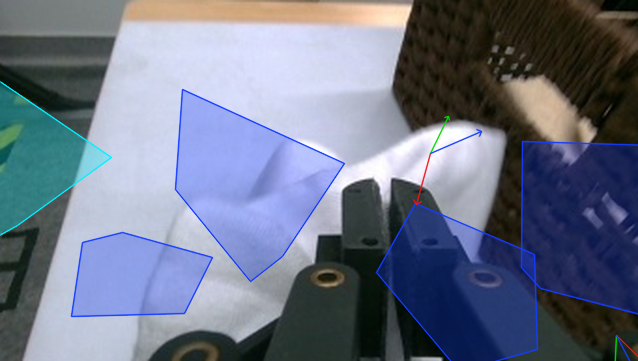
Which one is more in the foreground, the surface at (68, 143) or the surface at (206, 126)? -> I'd say the surface at (206, 126).
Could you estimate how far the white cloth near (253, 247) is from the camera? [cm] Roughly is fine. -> It's roughly 13 centimeters from the lens.
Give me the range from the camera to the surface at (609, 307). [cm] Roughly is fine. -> That's 14 centimeters.
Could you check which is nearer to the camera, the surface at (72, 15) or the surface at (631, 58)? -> That's the surface at (631, 58).
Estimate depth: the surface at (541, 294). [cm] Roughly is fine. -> Estimated at 17 centimeters.
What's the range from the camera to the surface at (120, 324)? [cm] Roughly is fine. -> Maybe 17 centimeters.
